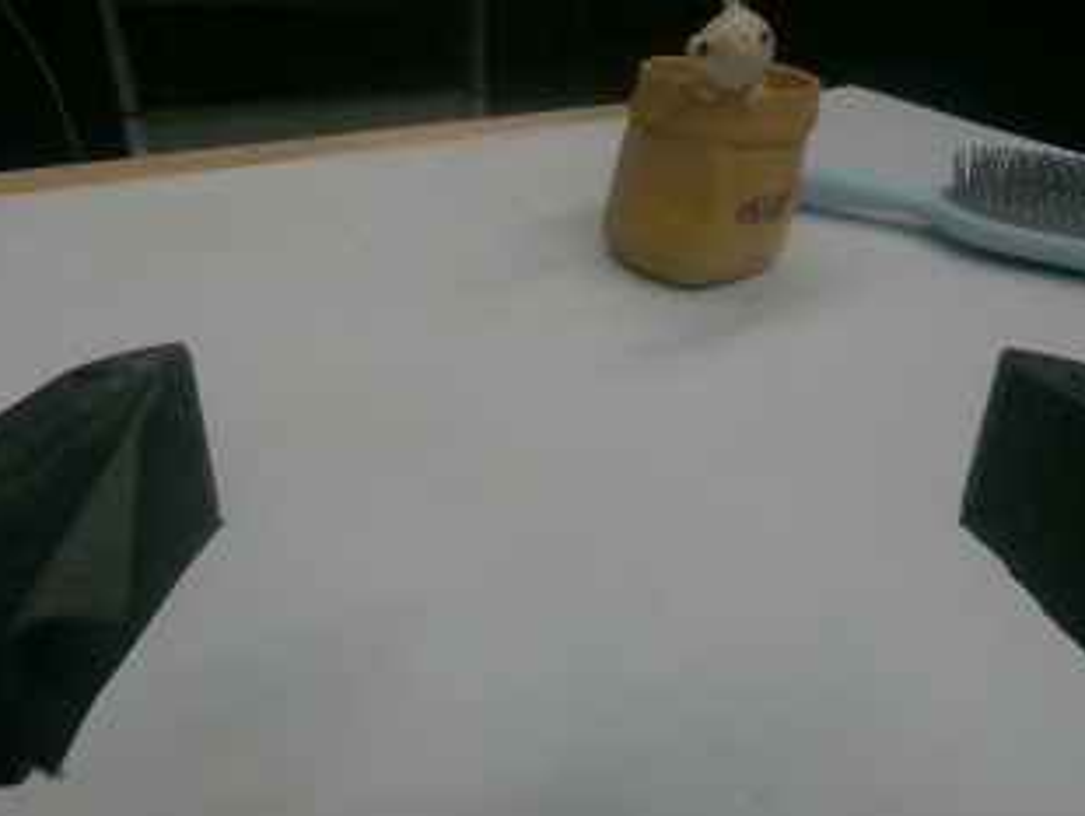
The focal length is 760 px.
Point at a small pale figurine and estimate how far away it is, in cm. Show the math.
Position in the image: (729, 50)
Opposite edges: (687, 45), (770, 57)
Span in the image = √((770 − 687)² + (57 − 45)²) = 84 px
Actual span ≈ 2.9 cm
Distance = focal length × actual span / span in the image = 760 × 2.9 / 84 = 26.2 cm
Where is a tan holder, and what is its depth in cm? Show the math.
Position in the image: (698, 204)
Opposite edges: (682, 282), (728, 91)
Span in the image = √((728 − 682)² + (282 − 91)²) = 196 px
Actual span ≈ 7.2 cm
Distance = focal length × actual span / span in the image = 760 × 7.2 / 196 = 27.9 cm
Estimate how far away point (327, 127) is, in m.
1.69
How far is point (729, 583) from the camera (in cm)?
18.5
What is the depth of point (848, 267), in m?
0.35
